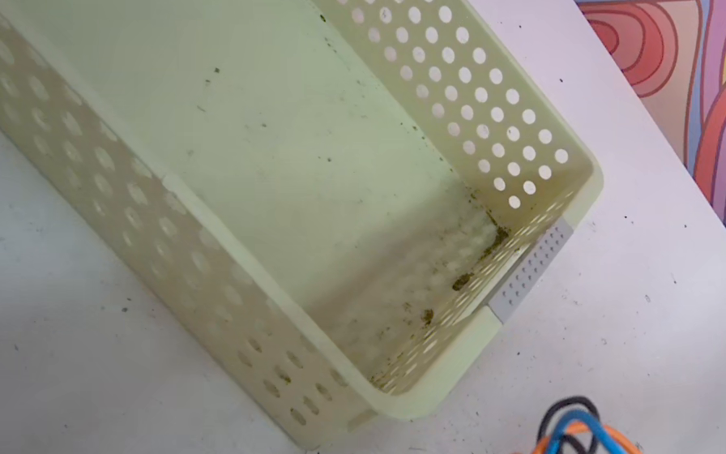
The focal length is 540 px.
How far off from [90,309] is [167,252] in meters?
0.04

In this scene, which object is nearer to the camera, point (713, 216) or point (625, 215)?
point (625, 215)

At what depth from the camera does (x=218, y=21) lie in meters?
0.35

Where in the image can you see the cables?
[585,431]

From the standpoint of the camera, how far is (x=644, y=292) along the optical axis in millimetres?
398

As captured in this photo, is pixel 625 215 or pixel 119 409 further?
pixel 625 215

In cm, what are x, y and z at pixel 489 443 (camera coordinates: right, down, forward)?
(6.7, 10.8, 27.8)

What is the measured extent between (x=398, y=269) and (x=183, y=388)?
11.9 centimetres

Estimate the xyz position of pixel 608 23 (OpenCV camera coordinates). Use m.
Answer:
(0.306, -0.240, 0.641)

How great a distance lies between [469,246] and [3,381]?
223 mm

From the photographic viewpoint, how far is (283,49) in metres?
0.36

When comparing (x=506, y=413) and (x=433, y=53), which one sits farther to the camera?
(x=433, y=53)

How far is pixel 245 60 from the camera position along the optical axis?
0.34 meters

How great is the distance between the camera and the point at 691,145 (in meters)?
0.59

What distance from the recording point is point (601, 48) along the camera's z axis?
0.57 meters

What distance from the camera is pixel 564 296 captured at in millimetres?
357

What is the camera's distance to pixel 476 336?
20.4cm

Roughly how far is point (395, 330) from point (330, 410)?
8.8cm
